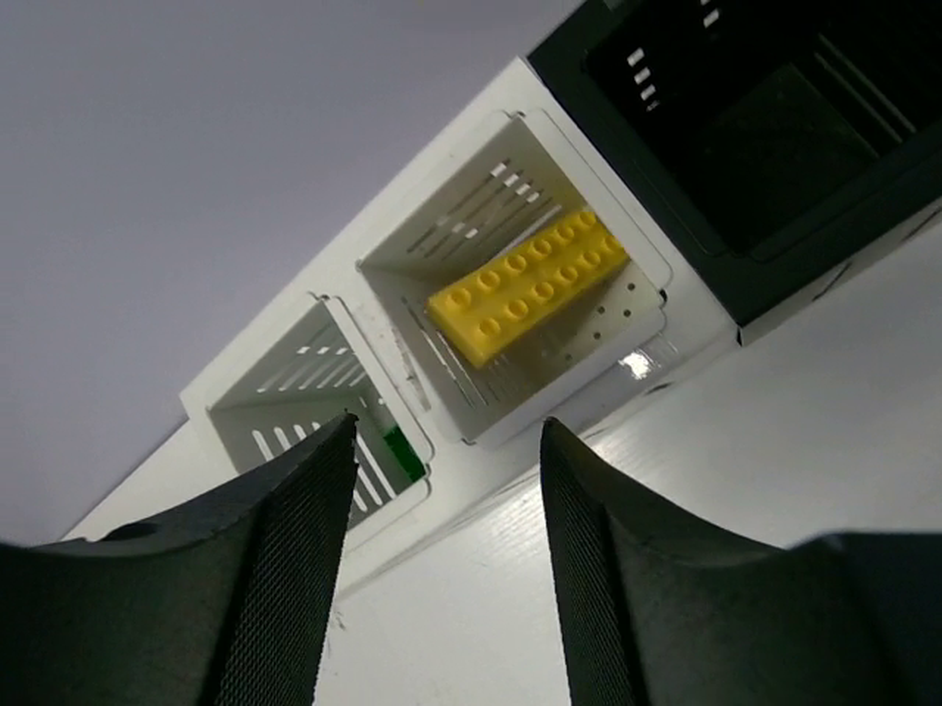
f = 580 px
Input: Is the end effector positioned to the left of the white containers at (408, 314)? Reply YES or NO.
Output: NO
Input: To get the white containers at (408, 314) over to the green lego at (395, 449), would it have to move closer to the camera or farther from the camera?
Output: farther
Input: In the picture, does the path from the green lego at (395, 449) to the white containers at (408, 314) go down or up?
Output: up
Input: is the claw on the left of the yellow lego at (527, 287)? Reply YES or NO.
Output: YES
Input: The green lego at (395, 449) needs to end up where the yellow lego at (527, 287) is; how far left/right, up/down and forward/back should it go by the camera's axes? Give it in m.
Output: right 0.064, up 0.079 and back 0.089
